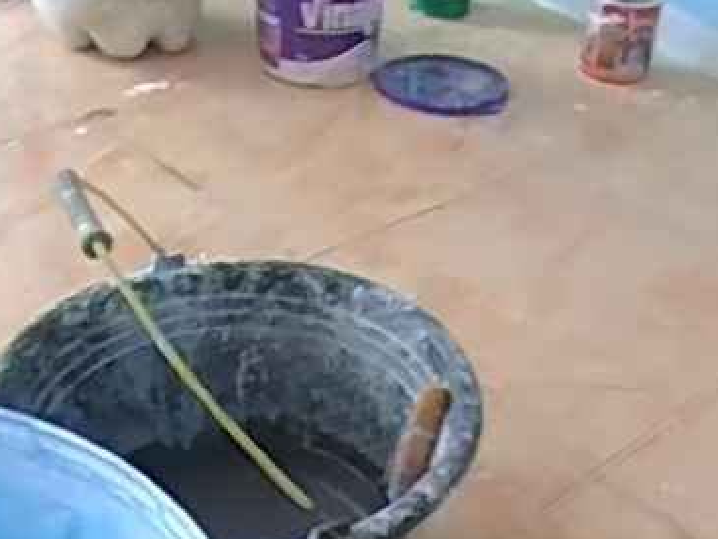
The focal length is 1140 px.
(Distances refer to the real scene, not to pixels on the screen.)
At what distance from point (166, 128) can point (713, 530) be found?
78.9 cm

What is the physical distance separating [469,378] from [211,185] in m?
0.612

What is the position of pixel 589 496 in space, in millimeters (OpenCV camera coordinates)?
(180, 179, 884)

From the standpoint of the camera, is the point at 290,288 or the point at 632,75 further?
the point at 632,75

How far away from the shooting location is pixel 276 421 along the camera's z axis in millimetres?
855

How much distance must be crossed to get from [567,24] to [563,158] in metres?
0.404

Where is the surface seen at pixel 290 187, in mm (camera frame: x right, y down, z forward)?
(-75, -90, 1276)

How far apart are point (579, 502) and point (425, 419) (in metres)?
0.203

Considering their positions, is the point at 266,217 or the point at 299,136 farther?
the point at 299,136

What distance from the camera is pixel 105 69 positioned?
1.530m

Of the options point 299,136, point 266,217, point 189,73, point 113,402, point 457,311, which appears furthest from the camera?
point 189,73

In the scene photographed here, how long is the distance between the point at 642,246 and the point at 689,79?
15.21 inches

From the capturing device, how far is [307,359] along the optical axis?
0.837 metres

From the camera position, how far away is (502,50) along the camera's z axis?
5.810 ft

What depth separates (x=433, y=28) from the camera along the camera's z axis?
1754 mm

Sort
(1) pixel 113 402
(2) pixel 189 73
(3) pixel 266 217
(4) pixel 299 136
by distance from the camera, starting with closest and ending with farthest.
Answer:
(1) pixel 113 402, (3) pixel 266 217, (4) pixel 299 136, (2) pixel 189 73

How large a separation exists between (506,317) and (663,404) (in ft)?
0.620

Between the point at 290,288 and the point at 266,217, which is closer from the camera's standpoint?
the point at 290,288

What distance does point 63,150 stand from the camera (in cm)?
134.1

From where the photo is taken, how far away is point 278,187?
1277 mm

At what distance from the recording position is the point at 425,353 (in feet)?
2.584

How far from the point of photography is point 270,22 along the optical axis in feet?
4.962

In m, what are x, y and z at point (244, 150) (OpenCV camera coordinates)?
(-0.131, -0.138, 1.339)
